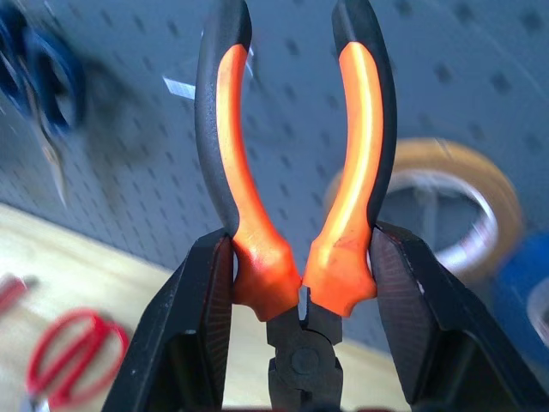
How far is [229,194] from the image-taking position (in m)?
0.088

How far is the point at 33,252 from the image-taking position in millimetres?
424

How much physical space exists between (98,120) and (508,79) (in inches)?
10.37

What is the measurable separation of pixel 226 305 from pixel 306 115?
0.135 metres

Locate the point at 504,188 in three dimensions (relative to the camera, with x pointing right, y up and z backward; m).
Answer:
(0.118, 0.009, -0.169)

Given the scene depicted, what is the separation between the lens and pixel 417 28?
146mm

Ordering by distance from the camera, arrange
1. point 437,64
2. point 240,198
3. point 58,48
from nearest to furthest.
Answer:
point 240,198 < point 437,64 < point 58,48

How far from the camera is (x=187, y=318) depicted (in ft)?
0.210

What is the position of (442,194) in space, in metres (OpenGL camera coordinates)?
(0.094, 0.007, -0.186)

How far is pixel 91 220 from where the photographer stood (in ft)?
1.271

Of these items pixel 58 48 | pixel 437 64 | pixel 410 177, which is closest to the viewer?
pixel 437 64

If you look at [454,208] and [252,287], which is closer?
[252,287]

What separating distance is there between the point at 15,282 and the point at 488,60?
491 mm

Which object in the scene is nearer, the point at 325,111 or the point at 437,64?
the point at 437,64

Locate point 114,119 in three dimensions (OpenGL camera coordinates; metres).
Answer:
(-0.118, 0.065, -0.253)

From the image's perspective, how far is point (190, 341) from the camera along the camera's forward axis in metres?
0.063

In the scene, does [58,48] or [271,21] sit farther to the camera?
[58,48]

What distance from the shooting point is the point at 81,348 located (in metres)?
0.335

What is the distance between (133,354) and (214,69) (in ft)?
0.229

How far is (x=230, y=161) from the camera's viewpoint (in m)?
0.088

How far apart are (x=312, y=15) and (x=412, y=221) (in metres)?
0.130

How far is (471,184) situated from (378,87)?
0.110 metres

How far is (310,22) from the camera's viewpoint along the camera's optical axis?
0.522ft
